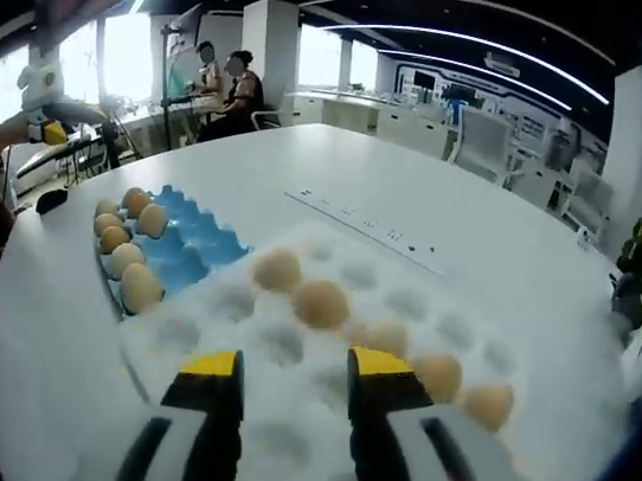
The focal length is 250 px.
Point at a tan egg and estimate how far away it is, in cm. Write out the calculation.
Position in the image: (277, 268)
Endpoints: (254, 270), (300, 270)
Apparent size = 300 - 254 = 46 px
Actual size ≈ 3.9 cm
Distance from the camera = focal length · actual size / apparent size = 250 · 3.9 / 46 = 21.2 cm
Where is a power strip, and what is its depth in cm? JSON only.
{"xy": [389, 237], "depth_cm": 32.4}
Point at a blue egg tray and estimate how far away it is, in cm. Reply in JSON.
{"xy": [193, 247], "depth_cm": 23.2}
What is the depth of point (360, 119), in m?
3.377
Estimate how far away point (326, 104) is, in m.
2.823
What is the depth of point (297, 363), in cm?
14.7
